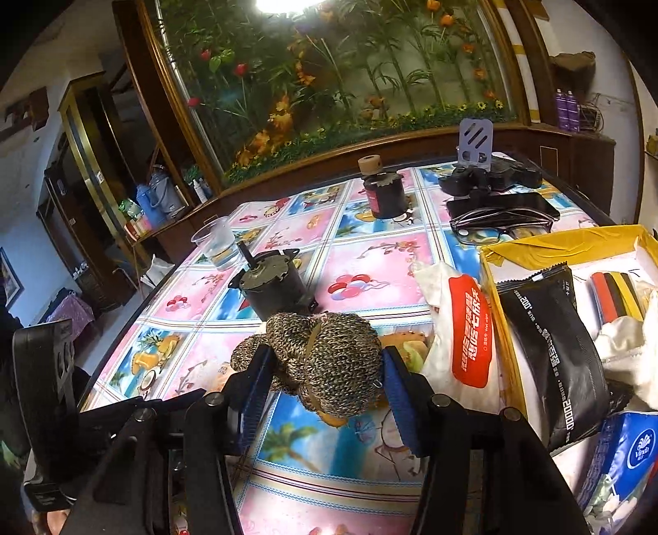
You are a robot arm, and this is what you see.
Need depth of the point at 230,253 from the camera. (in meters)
0.416m

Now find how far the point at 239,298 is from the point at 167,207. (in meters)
1.618m

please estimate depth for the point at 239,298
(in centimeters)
33.0cm

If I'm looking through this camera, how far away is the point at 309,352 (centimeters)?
11.2cm

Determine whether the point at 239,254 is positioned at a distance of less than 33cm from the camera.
no

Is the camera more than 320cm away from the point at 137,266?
no

